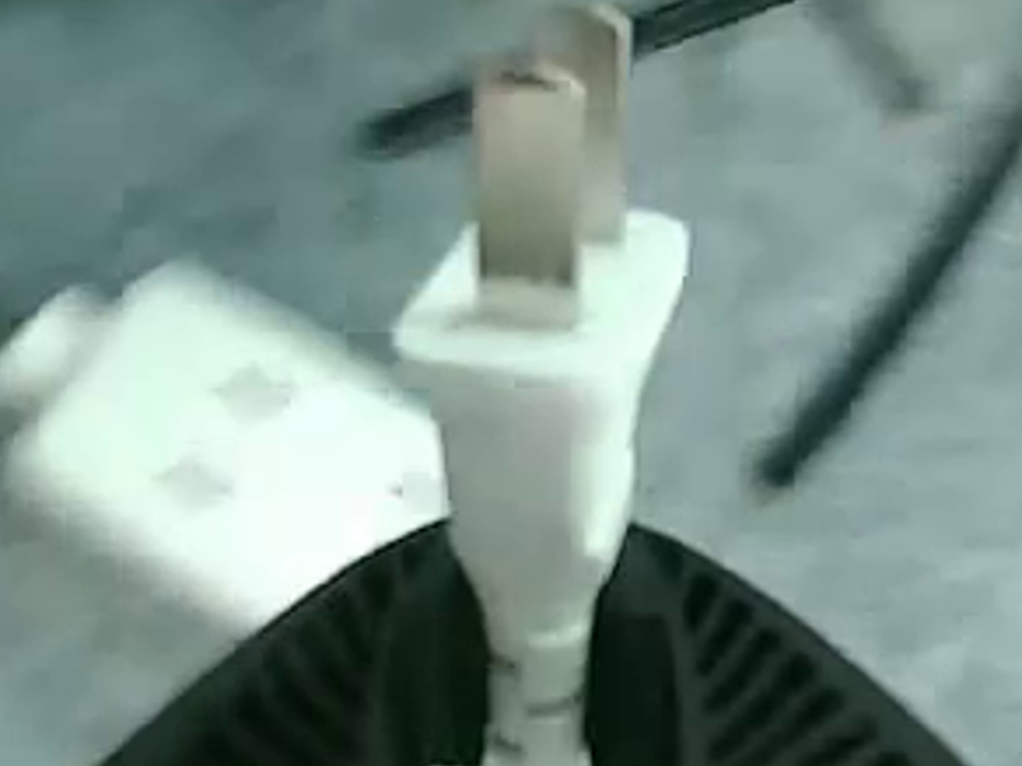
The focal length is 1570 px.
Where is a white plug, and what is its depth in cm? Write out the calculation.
Pixel: (547, 355)
Edge pixels: (397, 360), (637, 409)
Span in the image = sqrt((637 - 397)**2 + (409 - 360)**2) = 245 px
True span ~ 1.4 cm
Depth = focal length * true span / span in the image = 1570 * 1.4 / 245 = 9.0 cm
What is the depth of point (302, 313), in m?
0.195
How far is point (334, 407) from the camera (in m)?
0.176
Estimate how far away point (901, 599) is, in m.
0.208
